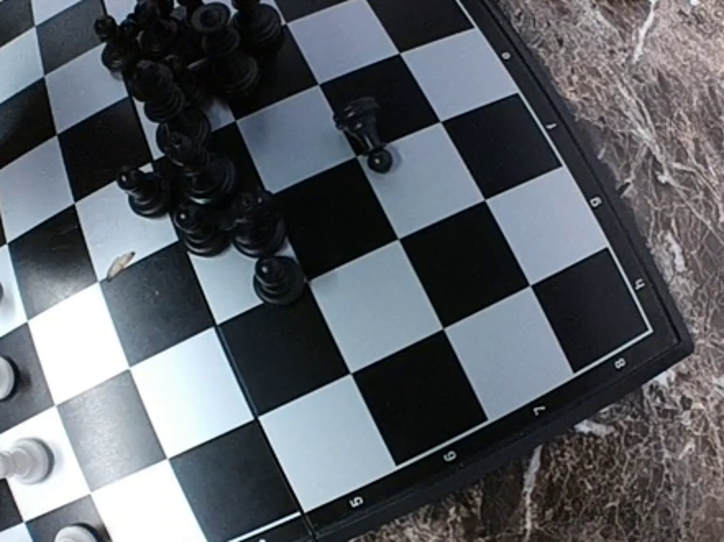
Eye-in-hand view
Depth to pixel (68, 114), please. (in cm) Roughly is fine. Tell me briefly.

The camera sees pixel (68, 114) at a depth of 19 centimeters.

What distance separates pixel (557, 215) from the camera, in cm? Roughly is fine. Tell me briefly.

From where the picture was taken, pixel (557, 215) is about 18 centimeters away.

How far off is pixel (600, 207) from whoever took this picture, in cm? Roughly is fine. Tell me briefly.

From the lens, pixel (600, 207) is about 18 centimeters away.

